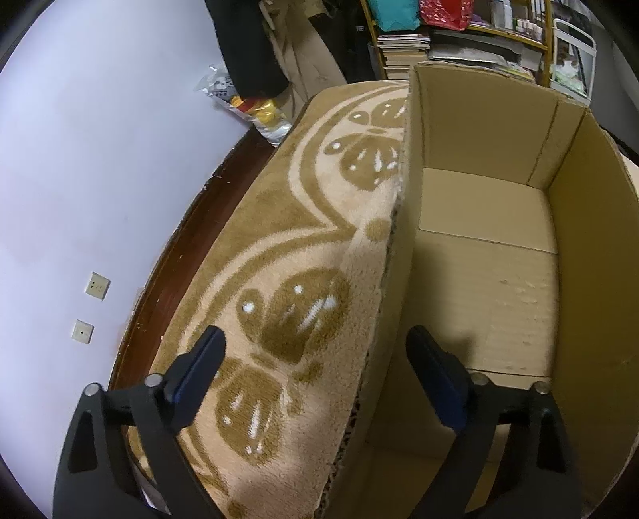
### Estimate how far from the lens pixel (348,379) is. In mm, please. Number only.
164

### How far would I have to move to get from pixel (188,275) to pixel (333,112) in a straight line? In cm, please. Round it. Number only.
87

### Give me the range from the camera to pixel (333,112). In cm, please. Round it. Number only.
33

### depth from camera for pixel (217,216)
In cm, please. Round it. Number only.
103

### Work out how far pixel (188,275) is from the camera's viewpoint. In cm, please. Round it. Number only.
93

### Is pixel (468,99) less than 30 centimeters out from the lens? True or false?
true

